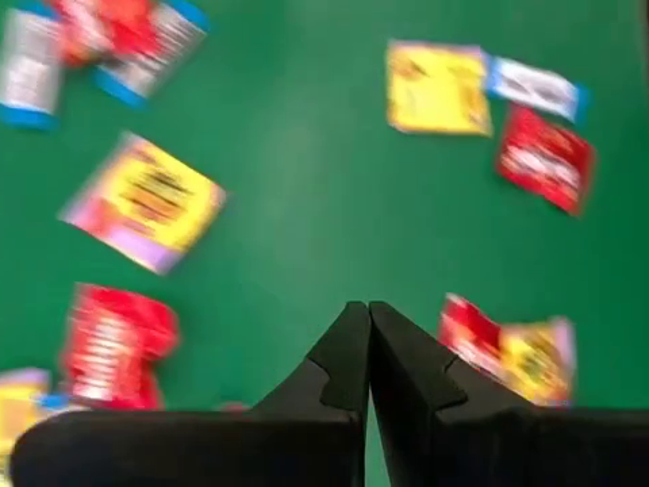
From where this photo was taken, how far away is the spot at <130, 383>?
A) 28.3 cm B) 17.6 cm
A) 28.3 cm
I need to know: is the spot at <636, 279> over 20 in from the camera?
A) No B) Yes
A) No
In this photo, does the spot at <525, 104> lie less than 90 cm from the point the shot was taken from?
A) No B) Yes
B) Yes
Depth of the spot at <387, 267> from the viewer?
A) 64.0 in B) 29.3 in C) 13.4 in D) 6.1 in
C) 13.4 in
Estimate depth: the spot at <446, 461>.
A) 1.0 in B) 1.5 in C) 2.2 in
C) 2.2 in
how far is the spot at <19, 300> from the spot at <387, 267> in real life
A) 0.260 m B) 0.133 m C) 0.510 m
A) 0.260 m
